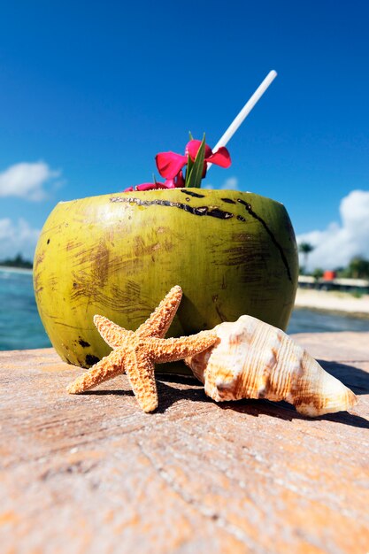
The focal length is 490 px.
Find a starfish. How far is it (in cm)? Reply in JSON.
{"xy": [142, 351], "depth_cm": 26.8}
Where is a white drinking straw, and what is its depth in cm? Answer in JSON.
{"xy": [245, 111], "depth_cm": 37.4}
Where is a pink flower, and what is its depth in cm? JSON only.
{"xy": [192, 149], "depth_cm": 34.3}
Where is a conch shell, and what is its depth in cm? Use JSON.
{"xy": [267, 370], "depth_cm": 25.6}
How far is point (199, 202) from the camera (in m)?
0.296
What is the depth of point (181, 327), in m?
0.294
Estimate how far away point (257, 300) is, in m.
0.306
